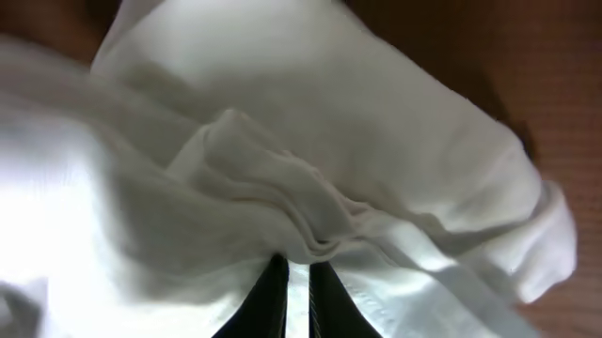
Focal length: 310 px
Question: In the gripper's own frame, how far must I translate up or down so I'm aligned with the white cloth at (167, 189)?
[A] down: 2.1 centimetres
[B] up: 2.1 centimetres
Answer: B

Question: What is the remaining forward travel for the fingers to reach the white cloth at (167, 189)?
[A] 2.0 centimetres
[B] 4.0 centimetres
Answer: A

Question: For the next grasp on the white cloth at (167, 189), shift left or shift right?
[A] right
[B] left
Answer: B

